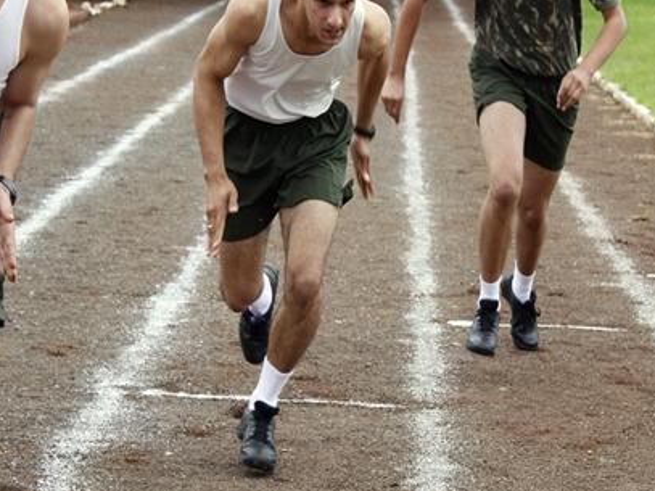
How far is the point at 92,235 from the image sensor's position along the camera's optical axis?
35.2 ft

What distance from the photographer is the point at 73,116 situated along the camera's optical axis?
16.1 m

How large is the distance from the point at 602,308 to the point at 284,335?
3.29 meters

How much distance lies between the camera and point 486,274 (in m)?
8.46

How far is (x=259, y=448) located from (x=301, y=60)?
1397 millimetres

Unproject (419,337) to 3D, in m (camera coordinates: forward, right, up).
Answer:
(8.60, 0.43, -0.43)

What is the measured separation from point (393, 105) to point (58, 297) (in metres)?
2.13

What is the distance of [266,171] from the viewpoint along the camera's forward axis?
680 centimetres

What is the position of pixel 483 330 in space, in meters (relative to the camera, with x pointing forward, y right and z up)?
(8.37, 0.72, -0.39)

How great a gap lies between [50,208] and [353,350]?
3.86 metres

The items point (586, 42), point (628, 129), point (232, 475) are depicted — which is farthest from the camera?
point (586, 42)

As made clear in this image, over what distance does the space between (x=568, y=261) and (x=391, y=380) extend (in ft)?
10.4

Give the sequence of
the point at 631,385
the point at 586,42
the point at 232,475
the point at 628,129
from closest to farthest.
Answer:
the point at 232,475, the point at 631,385, the point at 628,129, the point at 586,42

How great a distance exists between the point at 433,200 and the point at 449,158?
2104mm

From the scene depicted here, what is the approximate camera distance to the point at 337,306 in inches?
362

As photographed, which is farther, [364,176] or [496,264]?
[496,264]

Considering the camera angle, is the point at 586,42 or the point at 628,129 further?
the point at 586,42

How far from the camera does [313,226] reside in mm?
6582

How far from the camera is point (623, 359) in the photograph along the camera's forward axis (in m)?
8.31

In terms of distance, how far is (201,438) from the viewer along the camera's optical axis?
6.79 m

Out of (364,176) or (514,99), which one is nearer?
(364,176)

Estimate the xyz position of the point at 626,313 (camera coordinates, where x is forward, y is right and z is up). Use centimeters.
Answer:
(933, 154, -35)

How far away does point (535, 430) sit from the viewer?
708cm
